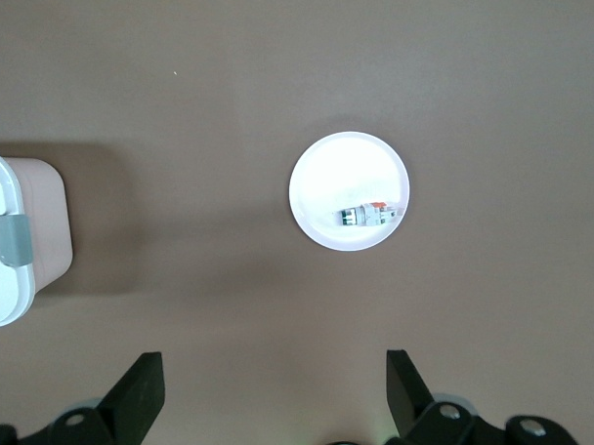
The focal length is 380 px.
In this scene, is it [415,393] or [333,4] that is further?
[333,4]

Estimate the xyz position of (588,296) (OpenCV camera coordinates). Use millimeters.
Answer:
(485, 123, 620)

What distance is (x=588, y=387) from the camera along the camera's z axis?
65.1 cm

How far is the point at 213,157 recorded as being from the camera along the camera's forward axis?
0.59 metres

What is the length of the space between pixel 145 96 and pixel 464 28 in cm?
48.9

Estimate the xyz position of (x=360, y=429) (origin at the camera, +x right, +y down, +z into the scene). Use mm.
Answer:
(116, 375, 679)

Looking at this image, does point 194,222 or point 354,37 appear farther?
point 194,222

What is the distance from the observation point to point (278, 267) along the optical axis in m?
0.62

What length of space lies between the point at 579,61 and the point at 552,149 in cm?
13.1

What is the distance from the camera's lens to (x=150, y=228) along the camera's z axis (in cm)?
61.8

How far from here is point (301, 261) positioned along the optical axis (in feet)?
2.04

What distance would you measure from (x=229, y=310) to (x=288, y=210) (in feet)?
0.66

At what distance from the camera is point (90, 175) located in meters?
0.60

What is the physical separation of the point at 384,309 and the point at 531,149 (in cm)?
34.3

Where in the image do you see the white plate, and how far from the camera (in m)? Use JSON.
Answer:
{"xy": [322, 185], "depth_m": 0.593}

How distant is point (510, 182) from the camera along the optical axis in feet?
1.93

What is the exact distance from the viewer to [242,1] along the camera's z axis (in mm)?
549
